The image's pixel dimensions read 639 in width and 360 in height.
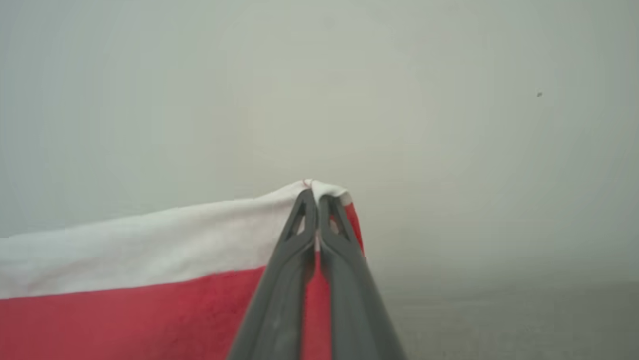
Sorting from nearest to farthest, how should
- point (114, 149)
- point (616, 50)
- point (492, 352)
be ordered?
point (492, 352) < point (616, 50) < point (114, 149)

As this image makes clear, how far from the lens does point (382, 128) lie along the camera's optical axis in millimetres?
418

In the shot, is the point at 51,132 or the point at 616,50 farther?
the point at 51,132

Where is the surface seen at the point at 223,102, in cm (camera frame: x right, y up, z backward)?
(-14.7, 11.9, -44.3)

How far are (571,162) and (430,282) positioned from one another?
28.9 centimetres

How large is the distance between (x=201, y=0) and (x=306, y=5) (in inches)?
5.48

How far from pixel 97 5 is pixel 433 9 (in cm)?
44.9

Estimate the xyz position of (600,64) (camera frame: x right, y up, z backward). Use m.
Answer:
(0.355, 0.147, -0.340)

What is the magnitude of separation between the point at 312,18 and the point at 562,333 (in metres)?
0.462

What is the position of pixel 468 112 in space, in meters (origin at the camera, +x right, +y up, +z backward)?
(0.206, 0.093, -0.390)

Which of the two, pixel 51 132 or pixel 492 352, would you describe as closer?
pixel 492 352

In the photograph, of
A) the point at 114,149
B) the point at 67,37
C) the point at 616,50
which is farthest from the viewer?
the point at 114,149

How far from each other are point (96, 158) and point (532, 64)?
69.8cm

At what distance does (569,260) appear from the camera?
0.445 metres

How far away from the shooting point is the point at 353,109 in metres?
0.415

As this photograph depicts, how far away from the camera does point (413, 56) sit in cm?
37.5

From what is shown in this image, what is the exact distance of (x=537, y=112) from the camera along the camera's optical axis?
37.5cm

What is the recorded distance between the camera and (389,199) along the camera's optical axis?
45.8cm

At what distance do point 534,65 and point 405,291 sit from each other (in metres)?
0.411

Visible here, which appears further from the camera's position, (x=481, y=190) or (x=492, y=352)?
(x=481, y=190)

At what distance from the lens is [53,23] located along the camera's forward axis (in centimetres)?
41.1

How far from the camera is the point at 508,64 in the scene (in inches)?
14.17

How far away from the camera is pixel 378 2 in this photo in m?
0.356
